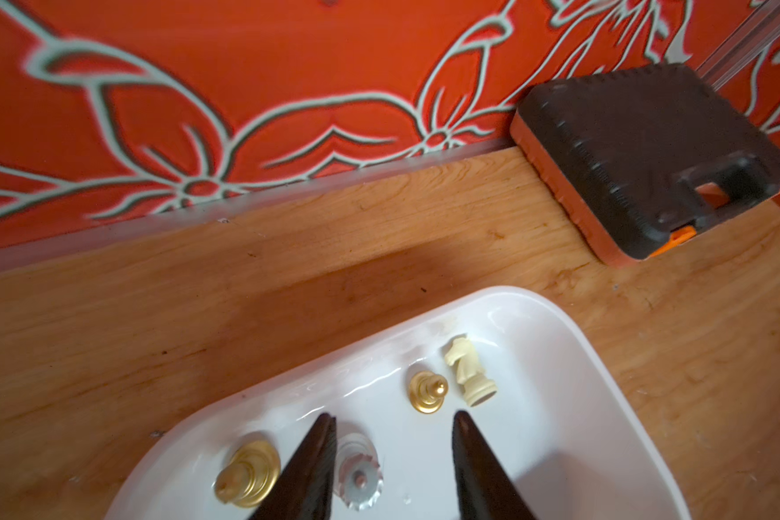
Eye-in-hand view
[request] Which side would I find the small gold pawn at <428, 385> on relative to my fingers, left or right?
a. left
b. right
[reply] b
[request] What's the remaining forward stroke to the small gold pawn at <428, 385>?
a. 6.3 in
b. 4.0 in
c. 1.7 in
d. 2.6 in
[reply] d
